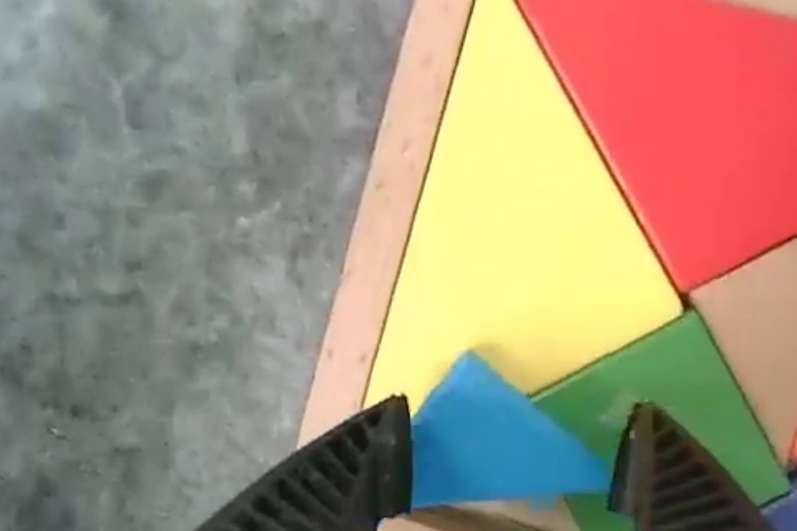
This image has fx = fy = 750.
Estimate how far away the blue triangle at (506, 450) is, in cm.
13.2
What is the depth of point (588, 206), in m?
0.131
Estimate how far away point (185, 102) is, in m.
0.144
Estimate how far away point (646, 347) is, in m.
0.131
